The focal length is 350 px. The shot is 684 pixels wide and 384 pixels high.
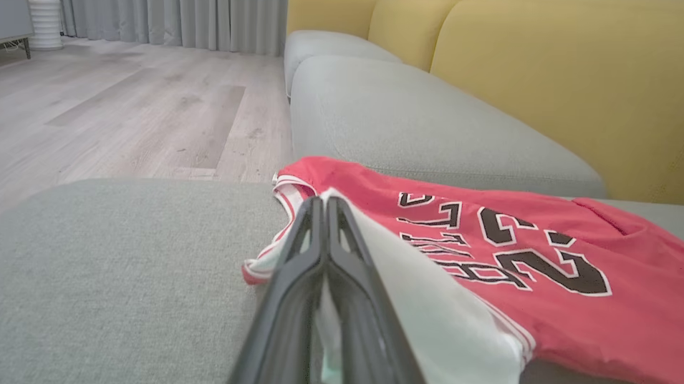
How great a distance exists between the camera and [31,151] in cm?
109.6

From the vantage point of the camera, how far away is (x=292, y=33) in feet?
7.925

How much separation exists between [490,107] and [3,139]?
1.614 meters

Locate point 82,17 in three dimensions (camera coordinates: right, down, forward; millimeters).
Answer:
(-2344, -1583, 2923)

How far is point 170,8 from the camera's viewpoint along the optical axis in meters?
3.039

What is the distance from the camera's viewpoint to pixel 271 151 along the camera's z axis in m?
1.367

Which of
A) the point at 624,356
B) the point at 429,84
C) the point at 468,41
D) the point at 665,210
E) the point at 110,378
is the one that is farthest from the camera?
the point at 468,41

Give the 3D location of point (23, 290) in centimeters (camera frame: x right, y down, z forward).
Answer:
(-21.5, 6.7, 21.9)

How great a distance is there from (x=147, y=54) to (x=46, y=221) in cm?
293.5

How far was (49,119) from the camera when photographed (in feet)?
4.393

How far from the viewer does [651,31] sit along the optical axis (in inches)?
26.08

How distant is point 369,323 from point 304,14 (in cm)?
282.8

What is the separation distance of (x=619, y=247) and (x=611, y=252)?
0.056 ft

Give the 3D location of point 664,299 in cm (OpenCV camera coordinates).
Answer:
(24.7, 8.3, 27.2)

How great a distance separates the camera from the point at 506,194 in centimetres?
39.3

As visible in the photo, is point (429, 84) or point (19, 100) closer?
point (429, 84)

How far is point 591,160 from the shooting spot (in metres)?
0.760

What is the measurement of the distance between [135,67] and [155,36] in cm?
108.6

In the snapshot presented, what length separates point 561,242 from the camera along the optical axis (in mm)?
309

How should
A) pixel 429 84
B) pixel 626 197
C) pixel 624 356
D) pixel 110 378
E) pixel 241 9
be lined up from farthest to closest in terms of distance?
pixel 241 9 > pixel 429 84 > pixel 626 197 > pixel 624 356 > pixel 110 378

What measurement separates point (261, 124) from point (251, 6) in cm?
213.6

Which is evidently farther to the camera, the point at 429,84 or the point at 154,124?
the point at 154,124

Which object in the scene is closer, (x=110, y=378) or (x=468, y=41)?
(x=110, y=378)
